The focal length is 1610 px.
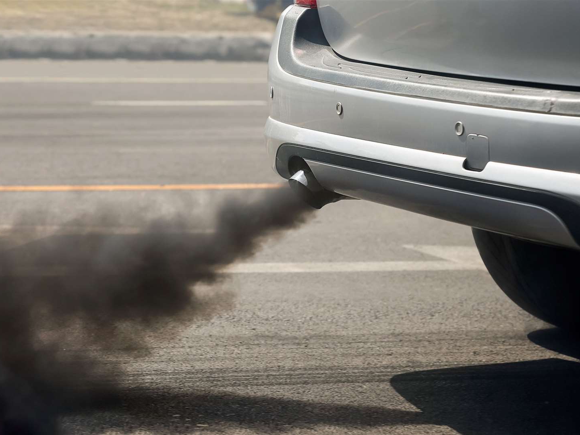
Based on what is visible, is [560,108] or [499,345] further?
[499,345]

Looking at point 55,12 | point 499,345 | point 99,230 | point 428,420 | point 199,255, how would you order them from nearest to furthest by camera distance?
point 428,420, point 499,345, point 199,255, point 99,230, point 55,12

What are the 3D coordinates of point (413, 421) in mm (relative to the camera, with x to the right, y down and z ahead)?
(439, 723, 5703)

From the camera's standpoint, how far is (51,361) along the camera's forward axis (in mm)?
6411

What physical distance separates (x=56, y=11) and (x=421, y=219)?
998 inches

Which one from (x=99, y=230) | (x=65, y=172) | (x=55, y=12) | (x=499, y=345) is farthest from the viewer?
(x=55, y=12)

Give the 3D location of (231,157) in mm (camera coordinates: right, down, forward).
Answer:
(-559, -578, 15415)

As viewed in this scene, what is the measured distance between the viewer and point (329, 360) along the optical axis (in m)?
6.67

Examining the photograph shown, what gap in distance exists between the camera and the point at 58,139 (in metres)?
16.7

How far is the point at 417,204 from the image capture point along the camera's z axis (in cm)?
521

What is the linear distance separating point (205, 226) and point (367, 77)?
4654 millimetres

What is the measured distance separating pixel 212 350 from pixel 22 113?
1344 cm

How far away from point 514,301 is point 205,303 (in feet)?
5.30

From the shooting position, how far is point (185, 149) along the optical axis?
52.7 ft

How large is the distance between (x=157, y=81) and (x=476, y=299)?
18.0 m

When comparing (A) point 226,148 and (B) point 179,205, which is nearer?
(B) point 179,205

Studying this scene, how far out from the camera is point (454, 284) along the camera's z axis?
869 cm

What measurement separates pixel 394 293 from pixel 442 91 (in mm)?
3354

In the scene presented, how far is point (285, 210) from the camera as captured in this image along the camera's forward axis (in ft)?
32.1

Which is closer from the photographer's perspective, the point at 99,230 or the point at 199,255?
the point at 199,255

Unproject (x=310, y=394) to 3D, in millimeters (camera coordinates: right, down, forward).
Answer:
(78, 667, 6035)

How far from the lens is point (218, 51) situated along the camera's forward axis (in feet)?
104

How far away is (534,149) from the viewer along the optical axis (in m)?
4.50
